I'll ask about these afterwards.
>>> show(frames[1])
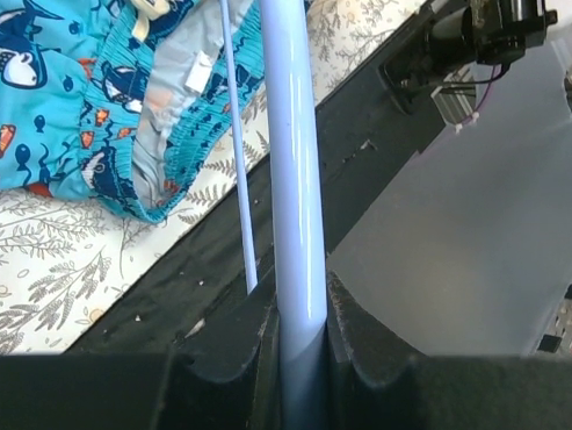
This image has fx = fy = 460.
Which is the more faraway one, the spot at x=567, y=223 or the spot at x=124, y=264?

I think the spot at x=567, y=223.

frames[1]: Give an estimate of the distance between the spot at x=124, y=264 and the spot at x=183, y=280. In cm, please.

roughly 5.2 cm

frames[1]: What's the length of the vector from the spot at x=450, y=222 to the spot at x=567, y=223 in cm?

Somewhere around 29.5 cm.

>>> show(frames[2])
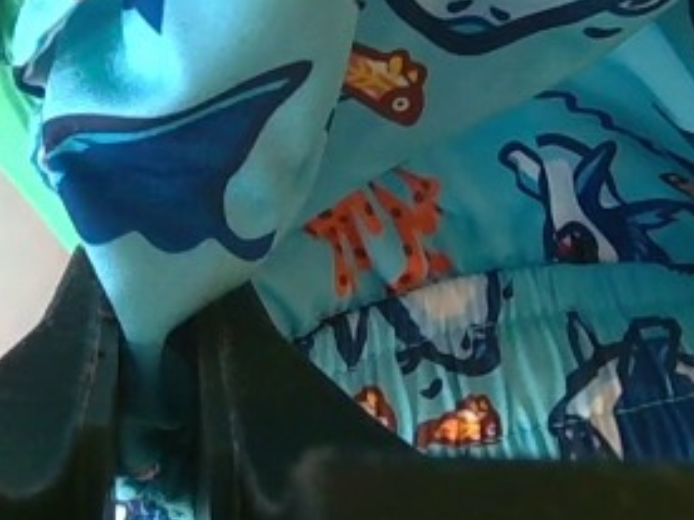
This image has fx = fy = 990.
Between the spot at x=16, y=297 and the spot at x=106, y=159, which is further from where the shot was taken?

My answer is the spot at x=16, y=297.

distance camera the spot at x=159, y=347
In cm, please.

11.0 cm or so.

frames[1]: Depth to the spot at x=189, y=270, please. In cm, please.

About 40.1 cm.

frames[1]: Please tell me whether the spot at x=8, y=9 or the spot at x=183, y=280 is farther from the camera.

the spot at x=183, y=280

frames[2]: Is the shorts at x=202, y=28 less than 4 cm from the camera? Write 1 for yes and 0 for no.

0

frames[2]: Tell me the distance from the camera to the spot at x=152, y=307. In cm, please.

10.8 cm or so.

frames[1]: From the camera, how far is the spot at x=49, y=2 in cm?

32.6 cm, roughly.

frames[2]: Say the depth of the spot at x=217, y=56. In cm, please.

About 10.0 cm from the camera.

